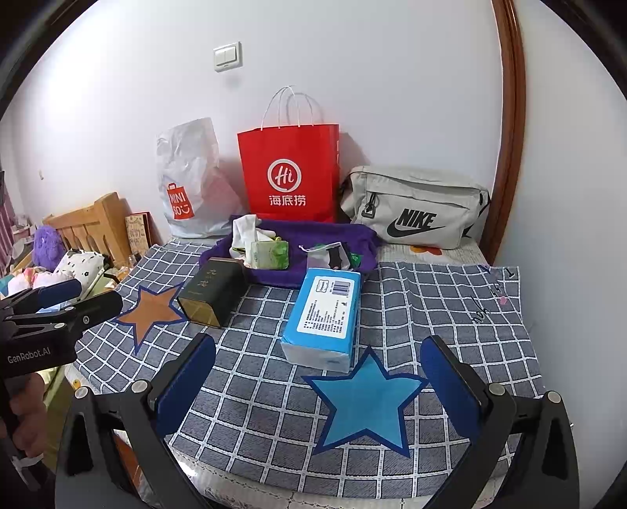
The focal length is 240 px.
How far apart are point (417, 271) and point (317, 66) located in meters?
0.57

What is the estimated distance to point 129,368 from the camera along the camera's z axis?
0.29 meters

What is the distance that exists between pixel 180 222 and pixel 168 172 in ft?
0.49

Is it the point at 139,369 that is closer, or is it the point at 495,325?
the point at 139,369

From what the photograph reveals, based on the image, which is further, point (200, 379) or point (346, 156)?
point (346, 156)

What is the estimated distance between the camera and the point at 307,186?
0.56m

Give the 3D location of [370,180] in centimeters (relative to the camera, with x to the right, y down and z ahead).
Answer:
(12.1, -20.1, 53.3)

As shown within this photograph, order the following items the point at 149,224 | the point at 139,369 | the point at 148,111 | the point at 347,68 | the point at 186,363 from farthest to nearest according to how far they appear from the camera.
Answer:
the point at 149,224
the point at 148,111
the point at 347,68
the point at 139,369
the point at 186,363

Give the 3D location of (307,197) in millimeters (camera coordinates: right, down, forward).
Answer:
(-26, -167, 572)

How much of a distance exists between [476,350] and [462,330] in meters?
0.04

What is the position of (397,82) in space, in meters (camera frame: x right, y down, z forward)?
(0.204, -0.474, 0.463)

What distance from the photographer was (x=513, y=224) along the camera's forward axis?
52.3 cm

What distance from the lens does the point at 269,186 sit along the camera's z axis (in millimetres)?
573

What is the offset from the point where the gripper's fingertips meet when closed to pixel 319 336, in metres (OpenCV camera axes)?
(0.000, 0.052, 0.169)

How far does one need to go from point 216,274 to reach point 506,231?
2.539 feet

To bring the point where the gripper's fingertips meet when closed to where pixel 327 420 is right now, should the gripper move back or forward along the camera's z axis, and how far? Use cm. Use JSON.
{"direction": "forward", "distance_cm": 12.3}

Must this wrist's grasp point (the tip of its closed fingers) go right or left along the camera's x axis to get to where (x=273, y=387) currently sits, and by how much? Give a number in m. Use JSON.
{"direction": "left", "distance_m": 0.061}

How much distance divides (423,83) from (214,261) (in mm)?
663

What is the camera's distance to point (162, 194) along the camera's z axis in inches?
22.14

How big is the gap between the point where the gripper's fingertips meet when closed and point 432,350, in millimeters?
61

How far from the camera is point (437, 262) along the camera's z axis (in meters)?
0.51

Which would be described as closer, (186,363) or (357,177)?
(186,363)

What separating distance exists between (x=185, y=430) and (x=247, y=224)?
16.14 inches

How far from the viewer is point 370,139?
0.57 m

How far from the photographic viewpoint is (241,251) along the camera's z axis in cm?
49.7

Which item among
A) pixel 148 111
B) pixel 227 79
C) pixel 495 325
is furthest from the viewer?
pixel 148 111

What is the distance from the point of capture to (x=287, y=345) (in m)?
0.30
